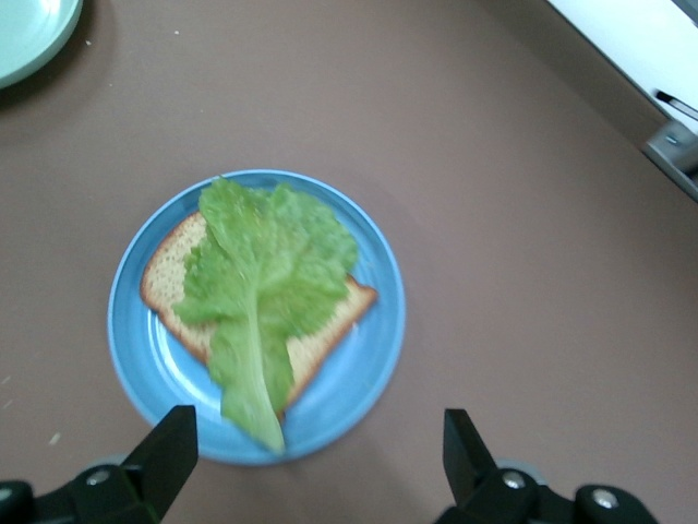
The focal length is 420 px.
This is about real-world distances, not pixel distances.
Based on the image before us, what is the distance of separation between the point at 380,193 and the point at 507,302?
131 millimetres

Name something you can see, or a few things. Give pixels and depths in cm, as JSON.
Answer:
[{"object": "lettuce", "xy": [261, 296], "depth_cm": 26.5}]

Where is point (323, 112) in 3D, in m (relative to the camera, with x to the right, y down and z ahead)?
(-0.024, -0.127, 0.354)

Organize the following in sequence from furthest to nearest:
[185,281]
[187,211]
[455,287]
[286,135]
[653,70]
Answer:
1. [653,70]
2. [286,135]
3. [455,287]
4. [187,211]
5. [185,281]

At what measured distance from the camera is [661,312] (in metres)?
0.333

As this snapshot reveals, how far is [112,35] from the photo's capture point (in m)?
0.358

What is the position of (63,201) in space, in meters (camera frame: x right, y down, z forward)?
(-0.220, -0.048, 0.319)

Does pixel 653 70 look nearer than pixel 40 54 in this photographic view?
No

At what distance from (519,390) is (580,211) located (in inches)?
6.21

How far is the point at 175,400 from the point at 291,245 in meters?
0.127

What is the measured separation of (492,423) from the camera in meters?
0.303

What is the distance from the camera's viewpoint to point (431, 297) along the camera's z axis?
32.2 centimetres

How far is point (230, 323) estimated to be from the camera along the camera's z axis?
26.1 cm

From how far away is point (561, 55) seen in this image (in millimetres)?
388

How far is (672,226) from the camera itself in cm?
35.3

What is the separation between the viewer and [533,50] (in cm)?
38.7

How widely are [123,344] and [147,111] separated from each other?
19.0 cm
